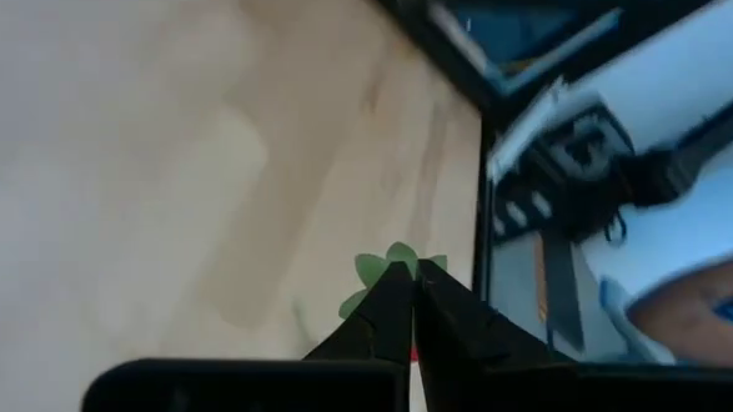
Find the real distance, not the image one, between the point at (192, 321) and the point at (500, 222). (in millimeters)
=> 373 mm
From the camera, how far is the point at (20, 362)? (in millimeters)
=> 156 mm
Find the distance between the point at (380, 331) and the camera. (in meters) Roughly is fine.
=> 0.07 m
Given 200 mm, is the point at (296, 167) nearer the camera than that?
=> No
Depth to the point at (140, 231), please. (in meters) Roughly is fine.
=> 0.21 m
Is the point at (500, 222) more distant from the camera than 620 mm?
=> No
